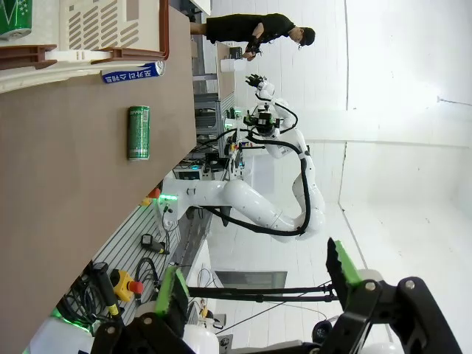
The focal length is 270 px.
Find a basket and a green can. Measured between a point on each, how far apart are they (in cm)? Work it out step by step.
Basket: pixel (110, 30), depth: about 33.0 cm
Green can: pixel (139, 133), depth: about 61.0 cm
Difference across the image: about 12.1 cm
Depth difference = 61.0 - 33.0 = 28.0 cm
Distance = sqrt(difference across the image^2 + depth difference^2) = sqrt(12.1^2 + 28.0^2) = 30.5 cm
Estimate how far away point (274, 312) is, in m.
2.66
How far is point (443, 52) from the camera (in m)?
2.99
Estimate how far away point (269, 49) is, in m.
3.63
